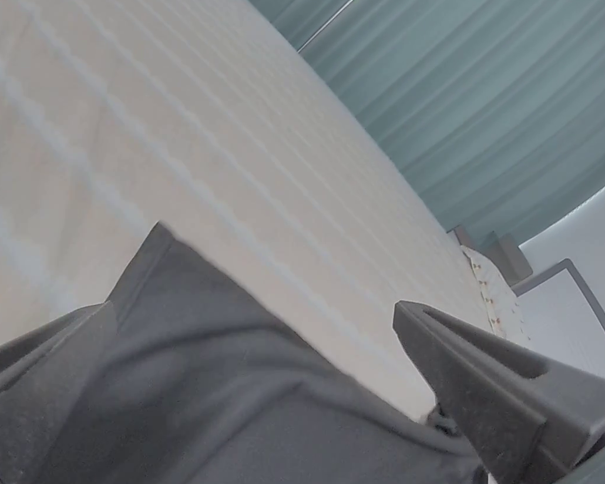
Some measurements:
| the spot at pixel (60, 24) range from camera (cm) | 19.7 |
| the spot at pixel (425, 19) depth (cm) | 110.2 |
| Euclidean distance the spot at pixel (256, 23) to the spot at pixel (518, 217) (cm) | 179.6 |
